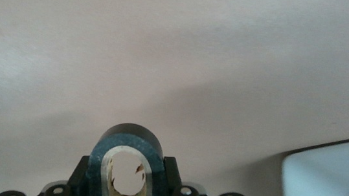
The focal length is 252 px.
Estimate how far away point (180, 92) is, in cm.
28.4
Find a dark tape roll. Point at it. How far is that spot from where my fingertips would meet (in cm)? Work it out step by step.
Where the fingertips would meet: pixel (128, 181), depth ≈ 16.4 cm
Dark tape roll: pixel (126, 136), depth ≈ 13.7 cm
Ahead = object depth − fingertip depth = 13.7 − 16.4 = -2.7 cm
Right of the fingertips ≈ 0.1 cm
Down from the fingertips ≈ -3.5 cm
Straight-line distance = √(ahead² + right² + down²) = √((-2.7)² + 0.1² + (-3.5)²) = 4.4 cm
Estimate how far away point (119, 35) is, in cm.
27.1
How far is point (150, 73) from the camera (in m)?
0.279
